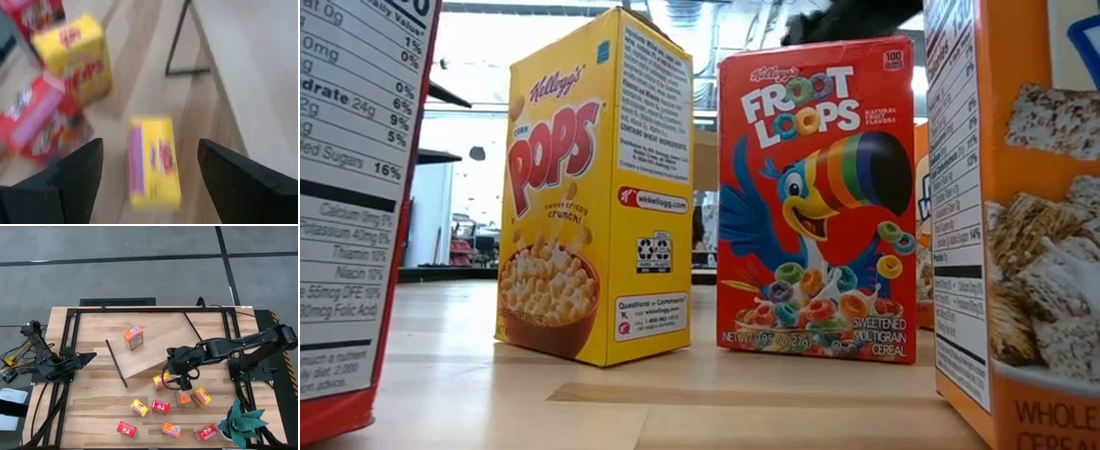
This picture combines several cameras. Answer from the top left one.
Q: Looking at this photo, what's the depth of the yellow cereal box @ [156, 162]?
A: 6.6 inches
B: 21.7 inches
C: 11.9 inches
D: 39.4 inches
A: A: 6.6 inches
Q: quick q: the point at [288, 89] farther from cam than the point at [31, 28]?
A: Yes
B: No
A: B: No
Q: Compare the point at [144, 85] with the point at [62, 152]: which one is closer to the camera?
A: the point at [62, 152]
B: the point at [144, 85]
A: A: the point at [62, 152]
Q: is the point at [153, 153] closer than 3 inches to the camera
A: No
B: Yes
A: A: No
Q: Let me know the depth of the point at [30, 171].
A: 5.7 inches
B: 10.1 inches
A: B: 10.1 inches
